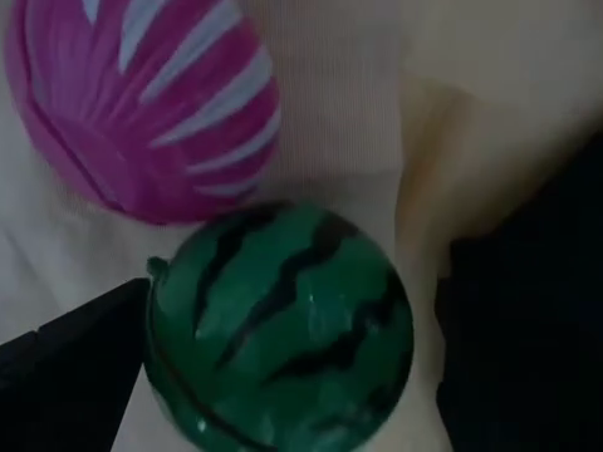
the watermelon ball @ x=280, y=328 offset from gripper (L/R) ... 0.6cm left
